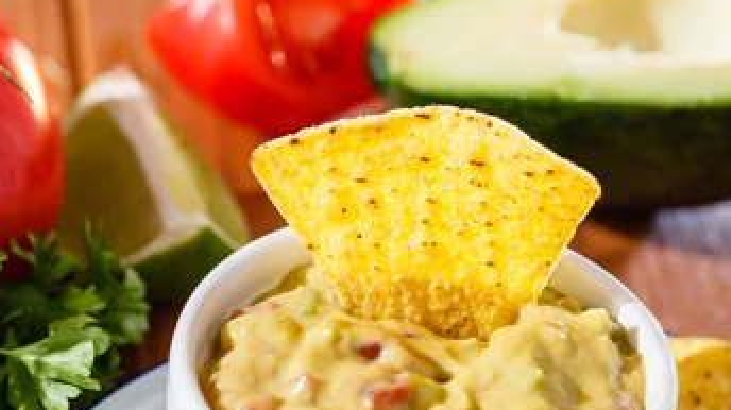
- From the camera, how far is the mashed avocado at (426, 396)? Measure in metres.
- Around 0.439 m.
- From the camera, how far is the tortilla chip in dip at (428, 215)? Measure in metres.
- Around 0.468 m.
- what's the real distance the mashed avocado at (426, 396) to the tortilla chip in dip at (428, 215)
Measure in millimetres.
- Roughly 43 mm.
